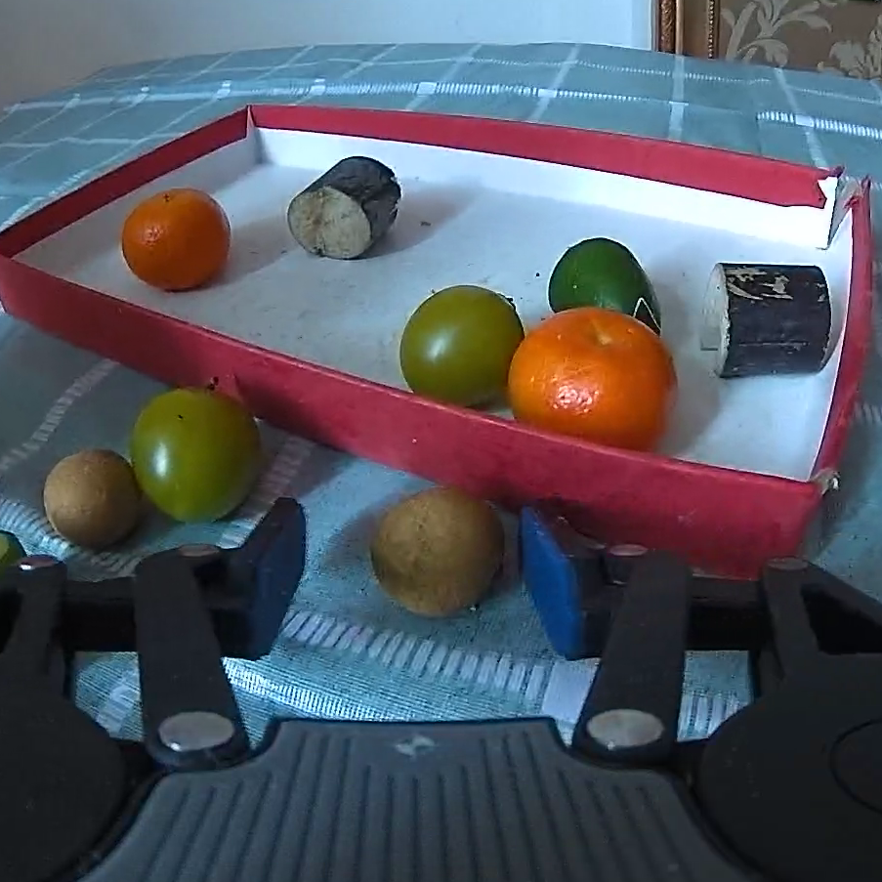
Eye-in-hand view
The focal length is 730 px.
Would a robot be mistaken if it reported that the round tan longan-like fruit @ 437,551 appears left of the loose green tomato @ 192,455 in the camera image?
yes

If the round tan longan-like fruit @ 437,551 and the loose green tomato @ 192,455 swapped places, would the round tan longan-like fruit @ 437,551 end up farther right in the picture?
no

